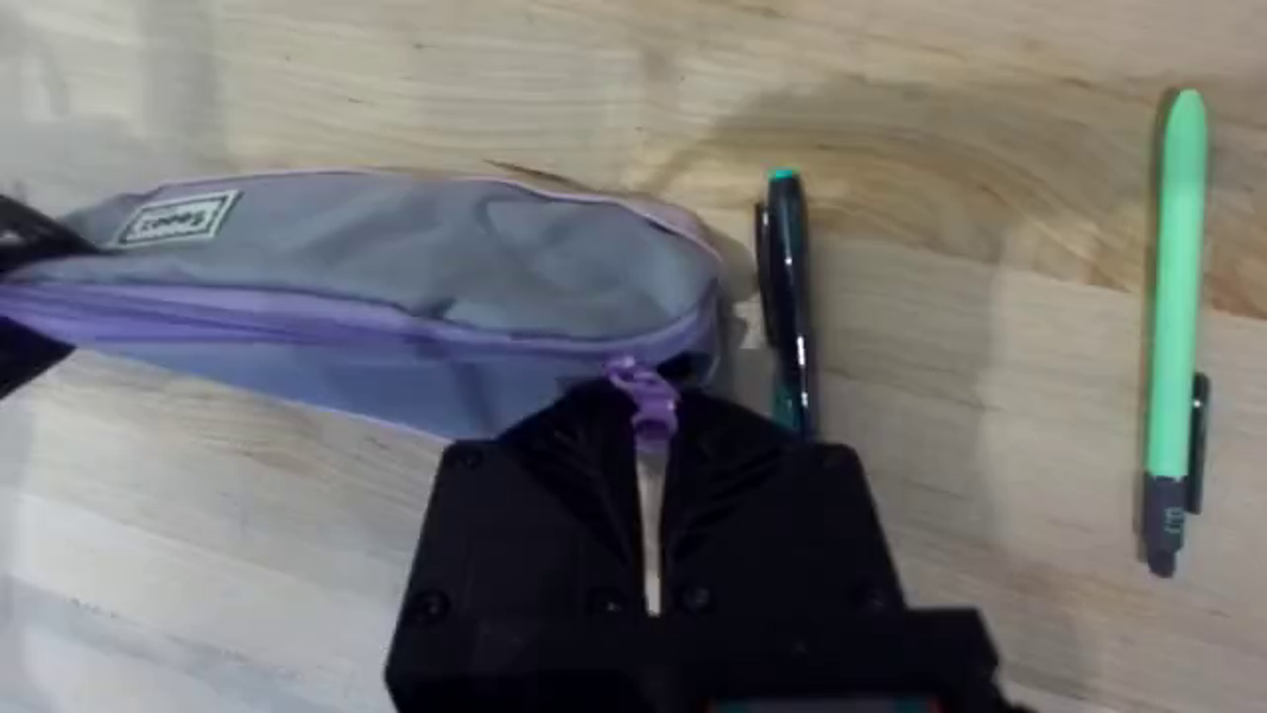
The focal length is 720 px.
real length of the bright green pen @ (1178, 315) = 14.8 centimeters
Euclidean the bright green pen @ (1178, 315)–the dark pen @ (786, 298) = 11.4 centimeters
